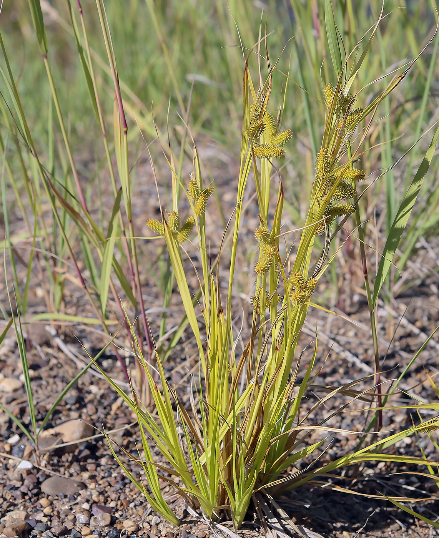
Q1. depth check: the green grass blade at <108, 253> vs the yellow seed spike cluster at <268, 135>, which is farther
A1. Looks like the green grass blade.

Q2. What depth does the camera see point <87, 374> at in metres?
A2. About 0.431 metres from the camera.

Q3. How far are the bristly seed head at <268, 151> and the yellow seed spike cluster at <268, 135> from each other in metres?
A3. That's roughly 0.012 metres.

